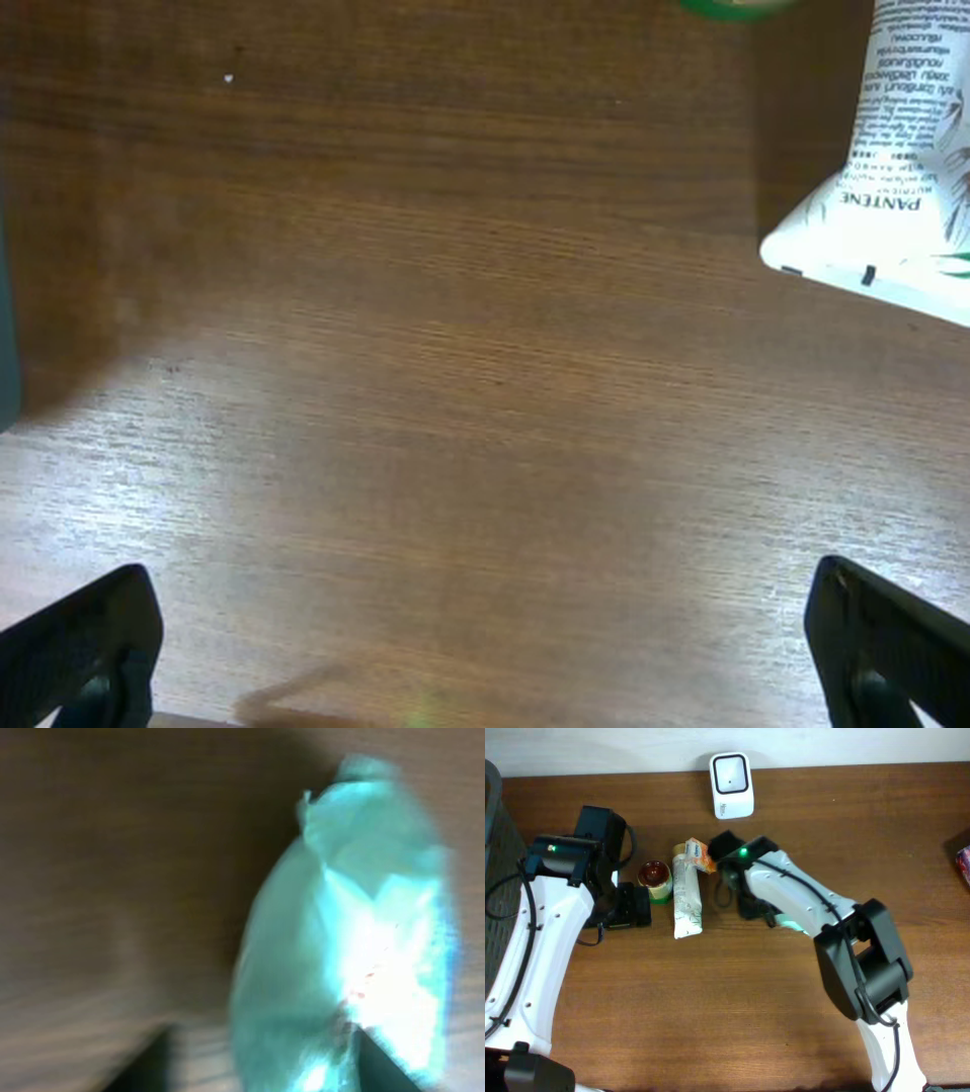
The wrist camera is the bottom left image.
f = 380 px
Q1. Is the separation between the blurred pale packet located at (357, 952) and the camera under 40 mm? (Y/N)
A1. N

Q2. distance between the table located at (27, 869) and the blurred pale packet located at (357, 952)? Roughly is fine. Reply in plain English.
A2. Just about 81 mm.

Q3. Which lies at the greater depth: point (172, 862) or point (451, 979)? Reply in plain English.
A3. Point (451, 979) is further away.

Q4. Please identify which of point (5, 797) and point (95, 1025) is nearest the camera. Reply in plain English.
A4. Point (5, 797) is nearer the lens.

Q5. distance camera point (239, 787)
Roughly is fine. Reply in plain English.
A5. The depth is 105 mm.

